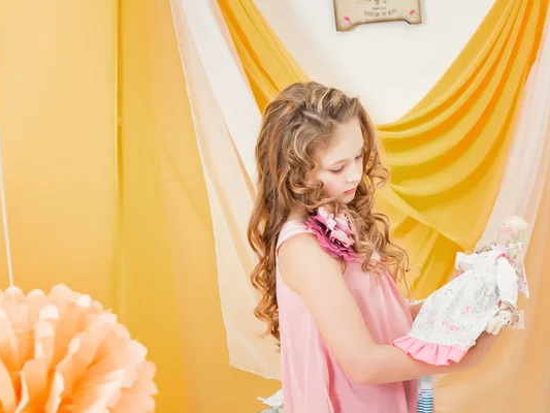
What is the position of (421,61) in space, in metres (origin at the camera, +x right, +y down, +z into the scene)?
(0.45, -0.44, 2.00)

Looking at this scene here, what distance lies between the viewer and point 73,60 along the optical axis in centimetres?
141

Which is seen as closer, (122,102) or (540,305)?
(122,102)

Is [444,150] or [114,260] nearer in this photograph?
[114,260]

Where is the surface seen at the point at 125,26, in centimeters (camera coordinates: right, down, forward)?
(-37, -45, 164)

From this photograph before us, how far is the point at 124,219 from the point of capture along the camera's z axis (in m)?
1.68

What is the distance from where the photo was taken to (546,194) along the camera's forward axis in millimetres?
1948

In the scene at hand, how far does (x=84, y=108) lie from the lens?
1.47 m

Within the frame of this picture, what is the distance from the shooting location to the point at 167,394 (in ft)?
5.92

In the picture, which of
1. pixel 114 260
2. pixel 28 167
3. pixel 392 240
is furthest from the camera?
pixel 392 240

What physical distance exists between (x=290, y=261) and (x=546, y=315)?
3.52 ft

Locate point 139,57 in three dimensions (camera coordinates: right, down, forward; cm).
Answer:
(-35, -38, 169)

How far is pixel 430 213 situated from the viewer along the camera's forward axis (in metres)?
1.98

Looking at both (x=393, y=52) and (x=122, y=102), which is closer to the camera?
(x=122, y=102)

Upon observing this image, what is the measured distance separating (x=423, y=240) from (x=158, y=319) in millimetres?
825

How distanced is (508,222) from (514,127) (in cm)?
62

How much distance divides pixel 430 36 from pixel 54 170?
1.22 m

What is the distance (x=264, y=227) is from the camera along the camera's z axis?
1.46m

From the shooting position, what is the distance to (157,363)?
178 cm

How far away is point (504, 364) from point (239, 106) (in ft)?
3.71

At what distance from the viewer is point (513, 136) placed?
1.93m

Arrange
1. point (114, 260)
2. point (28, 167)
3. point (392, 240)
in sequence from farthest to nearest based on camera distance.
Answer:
point (392, 240) > point (114, 260) > point (28, 167)

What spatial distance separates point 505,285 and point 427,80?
90 centimetres
